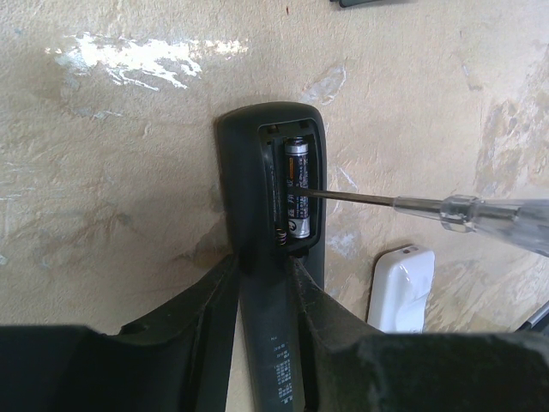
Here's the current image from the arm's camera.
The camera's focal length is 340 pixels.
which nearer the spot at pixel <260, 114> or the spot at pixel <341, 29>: The spot at pixel <260, 114>.
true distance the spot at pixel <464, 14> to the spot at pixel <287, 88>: 13.5 centimeters.
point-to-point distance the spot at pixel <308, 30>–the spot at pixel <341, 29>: 1.9 centimeters.
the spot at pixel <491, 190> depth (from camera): 28.0 centimeters.
